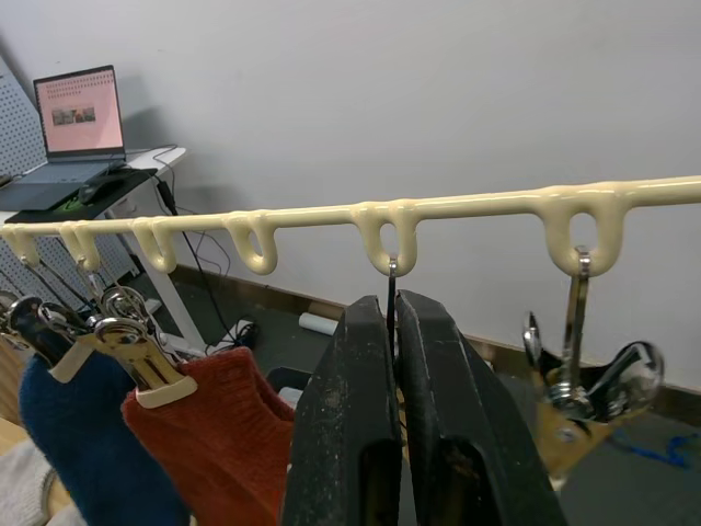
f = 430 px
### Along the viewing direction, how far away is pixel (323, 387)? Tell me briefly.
It's about 69 millimeters away.

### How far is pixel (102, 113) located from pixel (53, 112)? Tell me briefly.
Estimated: 147 millimeters.

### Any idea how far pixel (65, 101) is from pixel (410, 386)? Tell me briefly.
I get 1242 millimeters.

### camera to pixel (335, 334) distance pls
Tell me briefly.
The depth is 80 millimeters.

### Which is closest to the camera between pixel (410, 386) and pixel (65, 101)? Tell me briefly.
The closer one is pixel (410, 386).

